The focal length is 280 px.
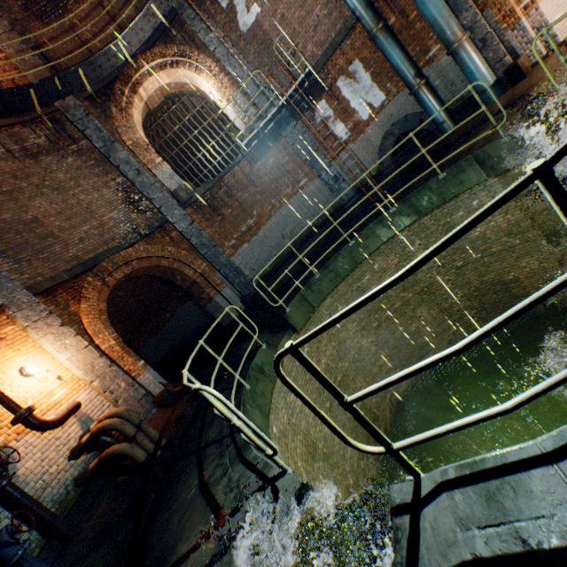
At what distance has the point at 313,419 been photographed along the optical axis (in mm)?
7094

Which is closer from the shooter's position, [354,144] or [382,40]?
[382,40]

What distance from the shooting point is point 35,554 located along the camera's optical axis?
4.18m

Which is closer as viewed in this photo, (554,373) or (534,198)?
(534,198)

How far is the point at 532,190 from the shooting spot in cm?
635

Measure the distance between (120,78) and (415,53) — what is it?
10.1 meters

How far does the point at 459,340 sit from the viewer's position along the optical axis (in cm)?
947

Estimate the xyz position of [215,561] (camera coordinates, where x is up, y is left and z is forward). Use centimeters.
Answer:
(-249, 61, 254)

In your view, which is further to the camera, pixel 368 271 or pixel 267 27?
pixel 267 27

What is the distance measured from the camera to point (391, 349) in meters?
9.36

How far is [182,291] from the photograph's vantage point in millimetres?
12312

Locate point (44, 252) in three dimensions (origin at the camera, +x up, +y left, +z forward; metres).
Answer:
(0.85, 6.66, 7.91)

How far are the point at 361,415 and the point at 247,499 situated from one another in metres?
1.94

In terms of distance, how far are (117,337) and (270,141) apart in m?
8.78

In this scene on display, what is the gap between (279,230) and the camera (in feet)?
38.4

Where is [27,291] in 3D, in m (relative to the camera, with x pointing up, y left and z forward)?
(-0.19, 6.31, 7.00)

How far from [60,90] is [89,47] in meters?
2.33

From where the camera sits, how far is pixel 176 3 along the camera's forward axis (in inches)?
389

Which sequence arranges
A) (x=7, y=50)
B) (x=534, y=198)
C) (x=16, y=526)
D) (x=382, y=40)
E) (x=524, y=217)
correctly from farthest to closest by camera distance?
(x=7, y=50) > (x=382, y=40) > (x=524, y=217) > (x=534, y=198) > (x=16, y=526)

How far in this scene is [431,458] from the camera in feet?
30.6

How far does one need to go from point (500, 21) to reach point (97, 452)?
13.7 m

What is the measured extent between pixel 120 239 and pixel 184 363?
7.50m

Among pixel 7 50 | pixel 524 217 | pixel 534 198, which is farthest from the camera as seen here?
pixel 7 50
